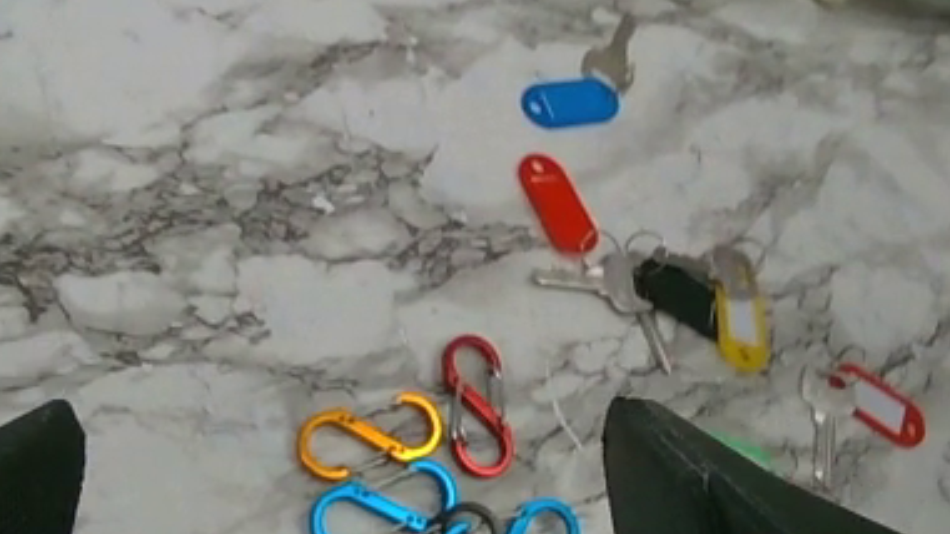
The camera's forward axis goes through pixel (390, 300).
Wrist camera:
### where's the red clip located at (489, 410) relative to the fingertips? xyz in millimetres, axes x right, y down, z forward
(42, 20, 193)

